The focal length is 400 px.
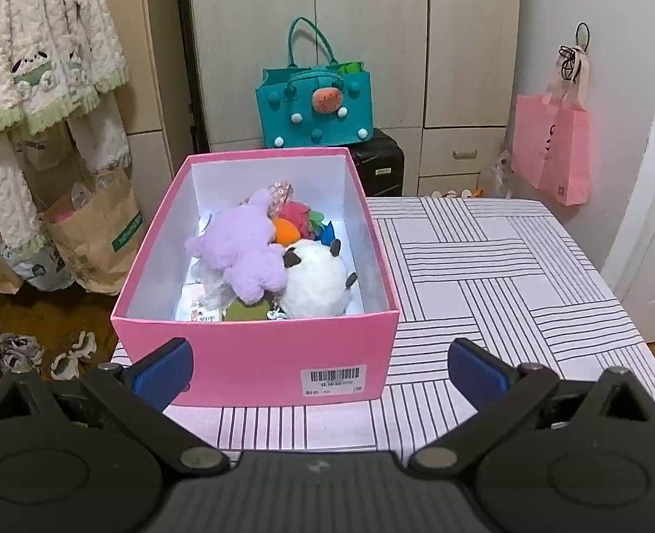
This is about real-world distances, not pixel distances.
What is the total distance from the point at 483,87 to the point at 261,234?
1187 millimetres

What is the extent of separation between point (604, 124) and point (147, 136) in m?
1.42

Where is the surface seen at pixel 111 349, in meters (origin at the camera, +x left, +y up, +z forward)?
(0.726, -0.286, 1.191)

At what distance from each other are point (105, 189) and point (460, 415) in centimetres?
115.7

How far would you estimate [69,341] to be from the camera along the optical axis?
1163 millimetres

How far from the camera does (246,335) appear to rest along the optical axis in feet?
0.86

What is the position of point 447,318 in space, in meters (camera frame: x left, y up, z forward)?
(-0.127, -0.056, 0.410)

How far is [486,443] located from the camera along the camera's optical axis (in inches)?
2.55

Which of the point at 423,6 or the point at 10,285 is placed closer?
the point at 423,6

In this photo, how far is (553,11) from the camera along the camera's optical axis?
911 mm

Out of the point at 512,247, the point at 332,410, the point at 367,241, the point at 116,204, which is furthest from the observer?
the point at 116,204

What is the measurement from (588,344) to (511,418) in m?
0.39

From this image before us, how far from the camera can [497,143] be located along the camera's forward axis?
1.37 metres

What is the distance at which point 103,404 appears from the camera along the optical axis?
0.243 feet

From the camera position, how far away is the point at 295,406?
328 millimetres

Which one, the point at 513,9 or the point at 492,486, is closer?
the point at 492,486

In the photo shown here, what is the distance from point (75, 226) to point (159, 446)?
1171 mm

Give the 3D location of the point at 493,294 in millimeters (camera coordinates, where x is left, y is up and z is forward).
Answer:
(-194, -34, 438)

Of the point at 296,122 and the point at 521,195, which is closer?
the point at 296,122

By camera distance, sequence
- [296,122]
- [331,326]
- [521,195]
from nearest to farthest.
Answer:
[331,326] → [296,122] → [521,195]

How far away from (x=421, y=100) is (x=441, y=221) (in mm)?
833

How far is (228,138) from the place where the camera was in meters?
1.18

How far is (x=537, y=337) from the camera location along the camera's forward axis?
38.3cm
